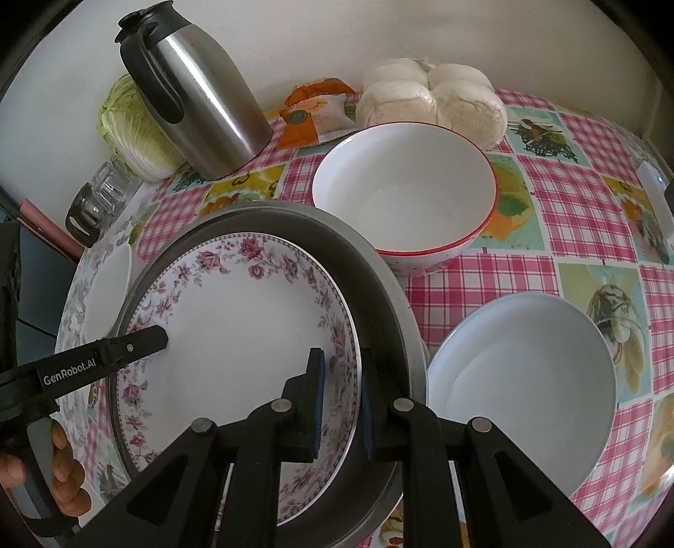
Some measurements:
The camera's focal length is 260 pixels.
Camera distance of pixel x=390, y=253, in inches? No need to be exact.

5 in

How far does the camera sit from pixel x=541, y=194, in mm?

169 mm

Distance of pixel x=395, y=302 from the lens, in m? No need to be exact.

0.11 m

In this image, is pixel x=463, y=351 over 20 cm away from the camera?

No

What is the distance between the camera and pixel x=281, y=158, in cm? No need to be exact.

28 cm

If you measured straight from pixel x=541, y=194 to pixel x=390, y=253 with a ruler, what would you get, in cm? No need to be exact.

18 cm

